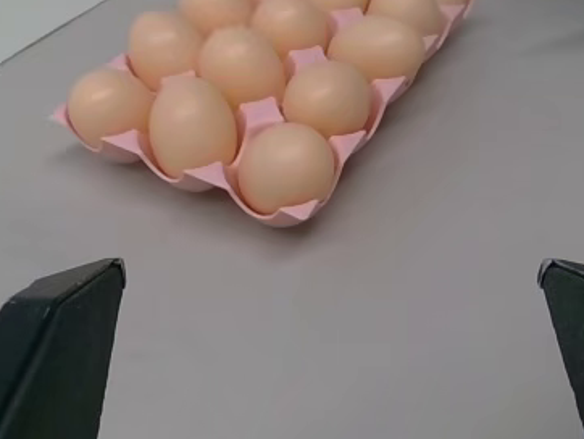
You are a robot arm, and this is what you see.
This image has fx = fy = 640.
Q: Depth to point (100, 294), please. Give it in centimetres.
A: 8.8 cm
Q: Answer this for the image: point (434, 44) closer to the camera than point (357, 107)?
A: No
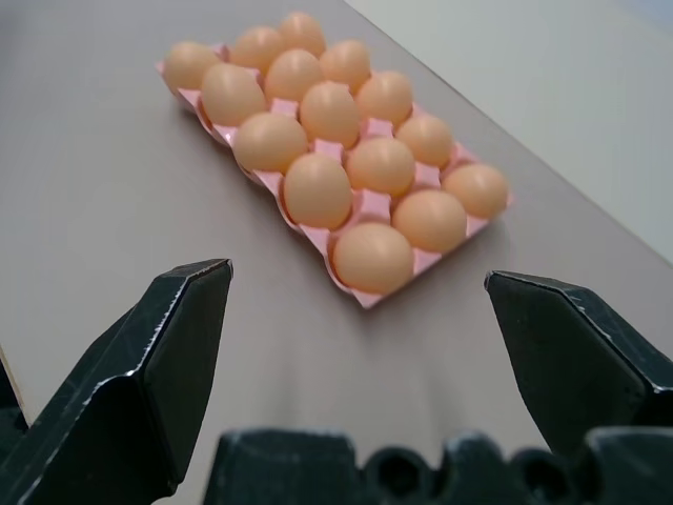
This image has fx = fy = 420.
Q: Depth to point (17, 409), please. Give it in centimetres.
A: 18.1 cm
Q: Answer this for the image: point (307, 297) closer to the camera than point (224, 195)?
A: Yes
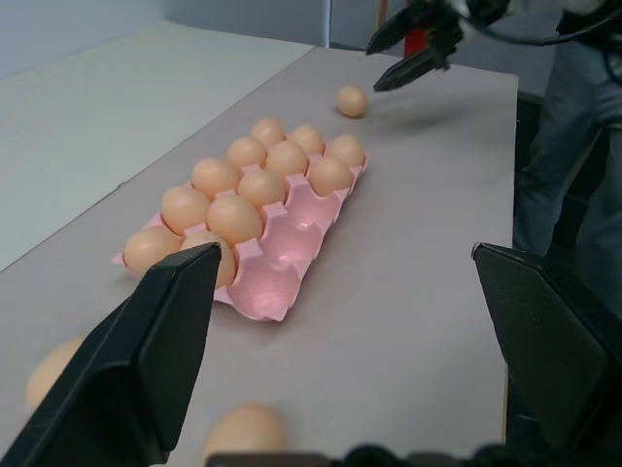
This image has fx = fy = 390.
Q: Depth to point (126, 175), please. Give it in centimetres.
A: 40.0 cm
Q: Answer this for the image: point (285, 251) closer to the camera than point (269, 83)?
A: Yes
